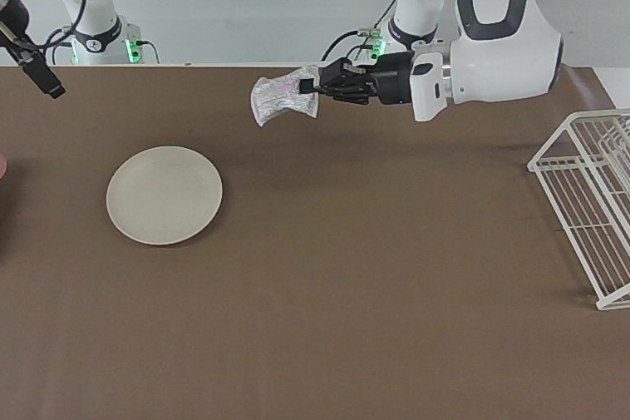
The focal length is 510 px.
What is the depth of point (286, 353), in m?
0.856
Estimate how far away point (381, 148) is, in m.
1.108
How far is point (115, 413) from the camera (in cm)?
79.5
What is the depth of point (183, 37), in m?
1.956
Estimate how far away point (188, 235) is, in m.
0.971
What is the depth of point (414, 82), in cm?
64.9
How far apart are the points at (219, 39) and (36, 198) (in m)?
1.138
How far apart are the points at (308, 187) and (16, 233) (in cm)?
57.7
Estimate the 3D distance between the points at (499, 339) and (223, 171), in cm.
59.2
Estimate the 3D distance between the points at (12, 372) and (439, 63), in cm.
80.6
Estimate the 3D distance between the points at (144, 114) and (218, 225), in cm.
33.7
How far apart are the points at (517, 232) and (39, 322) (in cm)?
90.2
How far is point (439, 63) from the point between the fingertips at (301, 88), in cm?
22.4
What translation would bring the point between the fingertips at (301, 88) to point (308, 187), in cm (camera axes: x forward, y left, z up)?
23.3, -3.6, -16.8
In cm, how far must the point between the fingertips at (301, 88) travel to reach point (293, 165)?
29.1
